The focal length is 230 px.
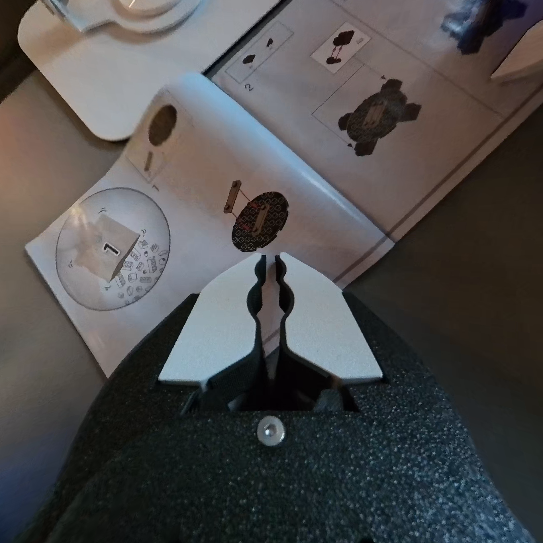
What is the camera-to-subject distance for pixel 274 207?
0.483 ft

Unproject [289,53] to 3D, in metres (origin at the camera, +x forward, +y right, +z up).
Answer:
(0.163, 0.013, 0.155)

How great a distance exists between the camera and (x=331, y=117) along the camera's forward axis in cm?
15.3

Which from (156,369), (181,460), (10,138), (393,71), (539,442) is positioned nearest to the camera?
(181,460)

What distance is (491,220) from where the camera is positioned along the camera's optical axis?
0.132m

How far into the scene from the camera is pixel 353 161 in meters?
0.147

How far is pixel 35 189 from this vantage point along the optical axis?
0.177 metres

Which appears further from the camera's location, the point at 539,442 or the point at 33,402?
the point at 33,402

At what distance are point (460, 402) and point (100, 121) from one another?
299mm

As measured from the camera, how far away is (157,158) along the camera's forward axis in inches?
6.36

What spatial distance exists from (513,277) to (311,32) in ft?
0.673

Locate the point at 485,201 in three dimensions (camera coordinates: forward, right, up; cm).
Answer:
(13.4, 12.4, 4.1)

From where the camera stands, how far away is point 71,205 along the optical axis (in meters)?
0.171

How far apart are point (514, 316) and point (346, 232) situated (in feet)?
0.328

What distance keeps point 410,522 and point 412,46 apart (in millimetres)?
232

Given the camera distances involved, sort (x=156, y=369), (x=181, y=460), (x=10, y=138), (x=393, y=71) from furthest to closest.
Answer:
1. (x=10, y=138)
2. (x=393, y=71)
3. (x=156, y=369)
4. (x=181, y=460)

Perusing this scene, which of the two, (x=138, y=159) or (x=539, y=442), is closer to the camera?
(x=539, y=442)

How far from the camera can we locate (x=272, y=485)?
0.042 metres

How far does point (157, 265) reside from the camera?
0.155 meters

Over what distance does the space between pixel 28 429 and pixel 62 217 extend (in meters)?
0.147

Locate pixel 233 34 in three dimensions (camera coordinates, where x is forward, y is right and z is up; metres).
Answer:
(0.168, -0.028, 0.174)
